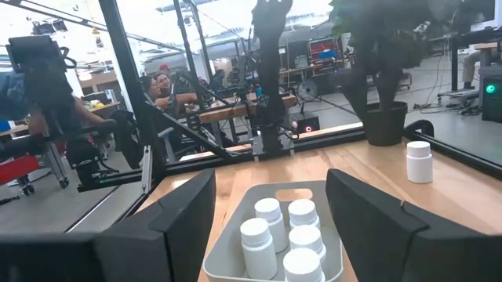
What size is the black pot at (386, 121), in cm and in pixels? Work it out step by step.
Physical span ≈ 9.7 cm
Edge pixels: (385, 110), (385, 146)
Span in pixels = 146 − 110 = 36 px
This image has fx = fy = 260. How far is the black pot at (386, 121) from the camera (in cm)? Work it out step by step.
Distance = focal length × physical span ÷ span in pixels = 260 × 9.7 ÷ 36 = 70.1 cm
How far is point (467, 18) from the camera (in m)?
3.44
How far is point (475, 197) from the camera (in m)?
0.40
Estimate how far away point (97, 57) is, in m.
4.26
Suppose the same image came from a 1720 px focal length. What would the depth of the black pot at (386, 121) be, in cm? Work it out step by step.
Distance = focal length × physical span ÷ span in pixels = 1720 × 9.7 ÷ 36 = 463.4 cm
